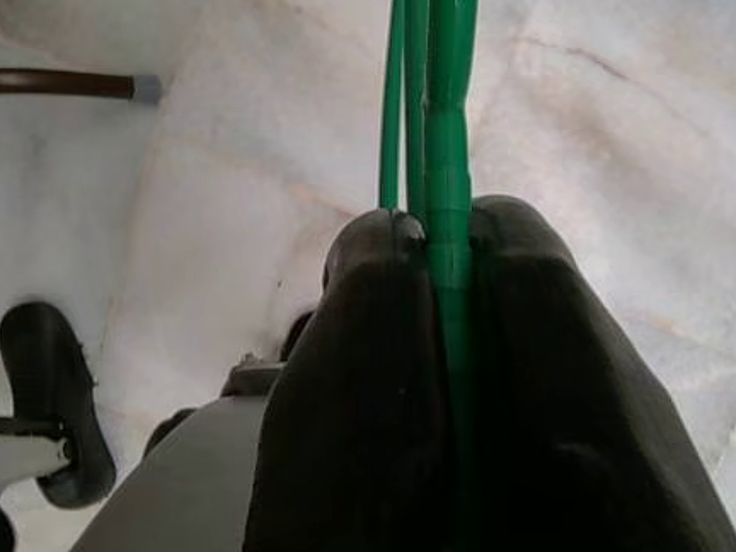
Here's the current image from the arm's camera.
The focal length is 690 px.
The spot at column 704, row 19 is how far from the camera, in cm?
59.6 centimeters
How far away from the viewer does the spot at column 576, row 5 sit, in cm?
59.2 centimeters
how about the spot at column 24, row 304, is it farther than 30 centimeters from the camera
yes
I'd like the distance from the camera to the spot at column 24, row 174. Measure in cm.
59.5 centimeters
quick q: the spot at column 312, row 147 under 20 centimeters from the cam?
no
